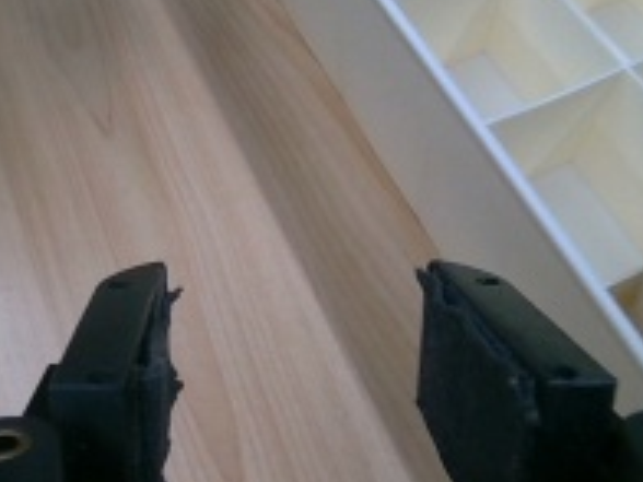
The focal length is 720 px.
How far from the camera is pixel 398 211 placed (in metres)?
0.258

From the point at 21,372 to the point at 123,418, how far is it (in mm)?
180

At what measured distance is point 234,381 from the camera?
0.226 meters

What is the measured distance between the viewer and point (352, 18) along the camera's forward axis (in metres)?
0.223

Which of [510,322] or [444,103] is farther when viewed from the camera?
[444,103]

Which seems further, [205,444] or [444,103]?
[205,444]

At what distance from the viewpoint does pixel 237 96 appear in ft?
0.921

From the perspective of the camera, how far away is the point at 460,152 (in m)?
0.191

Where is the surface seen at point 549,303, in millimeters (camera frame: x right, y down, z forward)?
(54, 15, 180)

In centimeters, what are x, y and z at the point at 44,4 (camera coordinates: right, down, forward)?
(-12.1, -10.3, 30.3)

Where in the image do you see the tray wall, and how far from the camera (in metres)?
[395, 73], 0.209 metres

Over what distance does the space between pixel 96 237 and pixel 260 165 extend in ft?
0.216

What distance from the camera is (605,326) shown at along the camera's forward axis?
15.9 cm

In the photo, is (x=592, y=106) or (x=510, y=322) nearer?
(x=510, y=322)

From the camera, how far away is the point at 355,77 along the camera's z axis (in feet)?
0.812

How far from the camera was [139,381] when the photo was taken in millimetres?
72

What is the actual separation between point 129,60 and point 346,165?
10.2 centimetres

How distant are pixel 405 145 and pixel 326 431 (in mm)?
92
